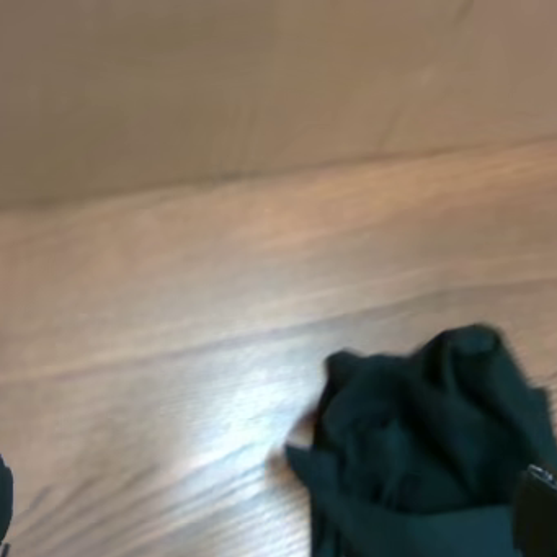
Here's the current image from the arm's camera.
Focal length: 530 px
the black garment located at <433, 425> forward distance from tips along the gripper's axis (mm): 252
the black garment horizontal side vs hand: right
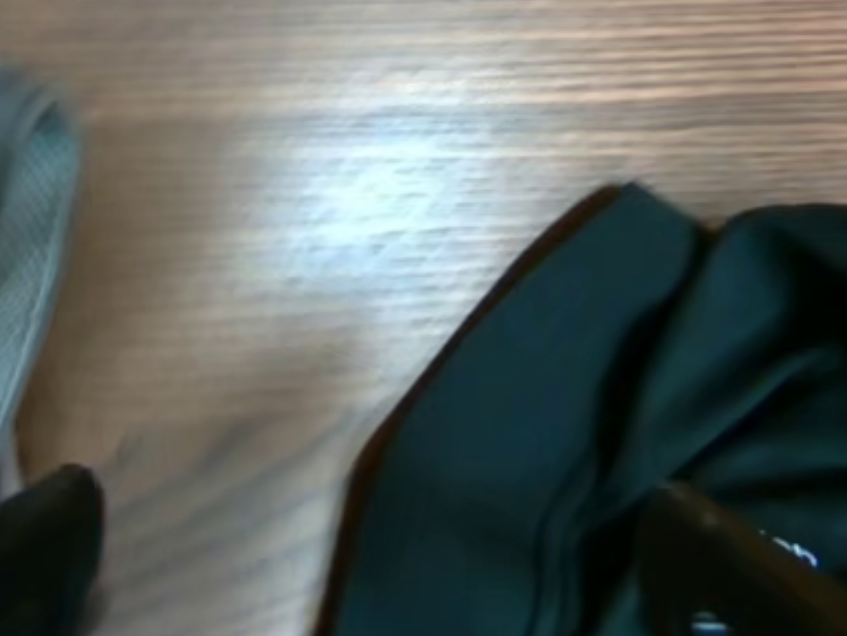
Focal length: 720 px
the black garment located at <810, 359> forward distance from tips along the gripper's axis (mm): 109
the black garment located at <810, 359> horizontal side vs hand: right
